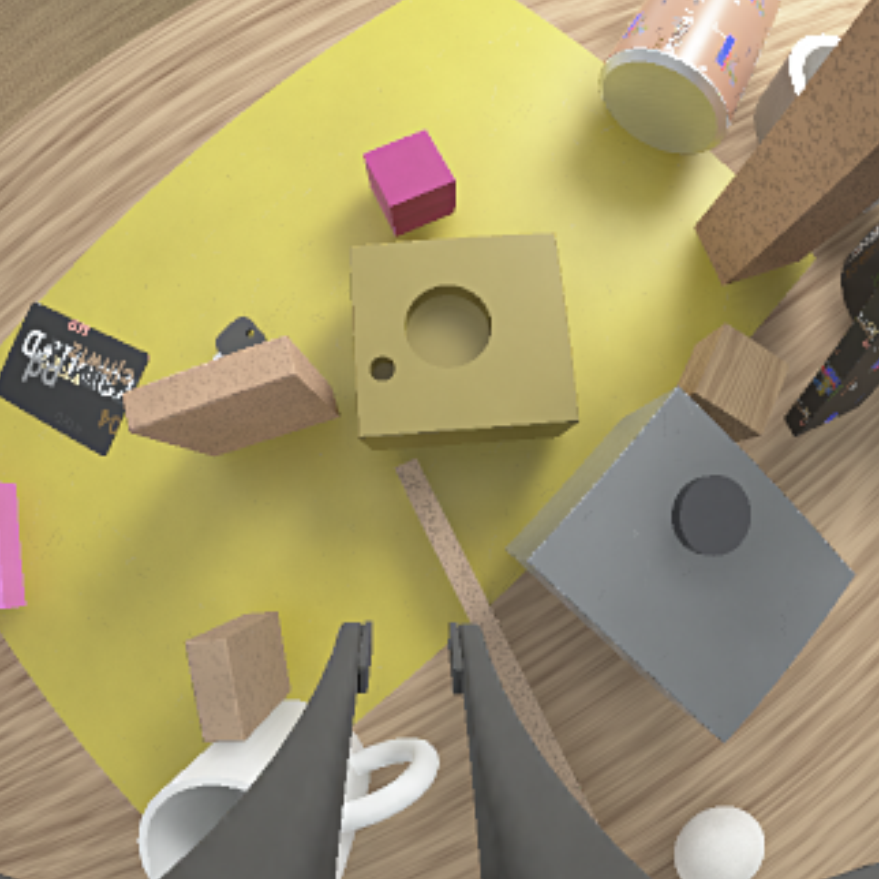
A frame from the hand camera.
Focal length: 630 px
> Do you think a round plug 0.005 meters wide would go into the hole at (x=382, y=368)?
yes
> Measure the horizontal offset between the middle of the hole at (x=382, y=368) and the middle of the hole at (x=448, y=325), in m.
0.029
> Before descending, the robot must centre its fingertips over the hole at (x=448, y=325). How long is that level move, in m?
0.093
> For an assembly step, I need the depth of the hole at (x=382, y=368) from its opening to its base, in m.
0.010
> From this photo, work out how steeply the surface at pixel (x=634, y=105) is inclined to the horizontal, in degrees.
90
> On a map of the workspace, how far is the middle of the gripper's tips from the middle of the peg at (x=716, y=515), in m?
0.094
